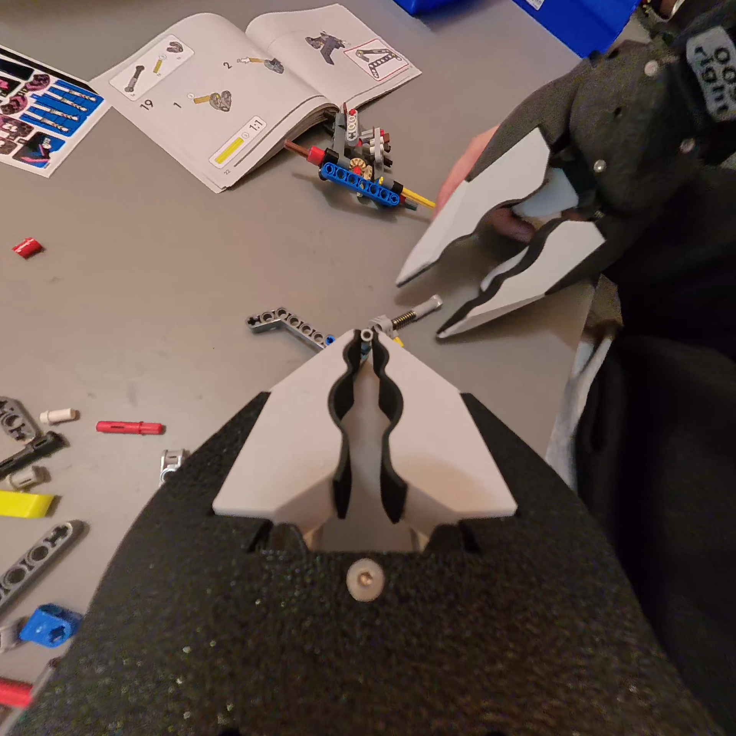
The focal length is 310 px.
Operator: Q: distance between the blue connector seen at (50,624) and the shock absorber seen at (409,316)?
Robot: about 20.7cm
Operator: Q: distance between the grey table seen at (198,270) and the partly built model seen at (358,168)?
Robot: about 13.2cm
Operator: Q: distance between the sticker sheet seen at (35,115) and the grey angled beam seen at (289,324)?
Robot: about 18.7cm
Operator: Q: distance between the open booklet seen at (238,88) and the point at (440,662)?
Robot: about 29.6cm
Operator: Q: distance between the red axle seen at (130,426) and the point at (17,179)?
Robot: about 14.8cm
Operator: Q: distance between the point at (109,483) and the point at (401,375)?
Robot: about 13.3cm
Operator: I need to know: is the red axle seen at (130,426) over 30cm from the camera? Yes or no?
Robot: no
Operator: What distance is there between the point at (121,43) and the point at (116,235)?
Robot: about 15.9cm
